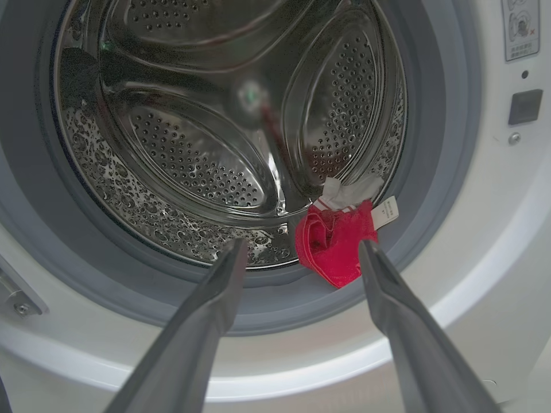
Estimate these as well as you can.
depth from camera for the drum at 198,155 -> 49 cm
closest to cam between the gasket at 15,172 and the spot at pixel 334,242? -> the gasket at 15,172
The spot at pixel 209,202 — depth? -> 53 cm
How far is it from the gasket at 15,172 over to the drum at 198,155? -> 33 cm
Figure out whether the spot at pixel 512,25 or the spot at pixel 179,45 is nearer the camera. -> the spot at pixel 512,25
Okay, the spot at pixel 51,20 versus the spot at pixel 73,336: which one's closer to the camera? -> the spot at pixel 51,20
Depth of the spot at pixel 377,361 from the viewer? -> 26 cm
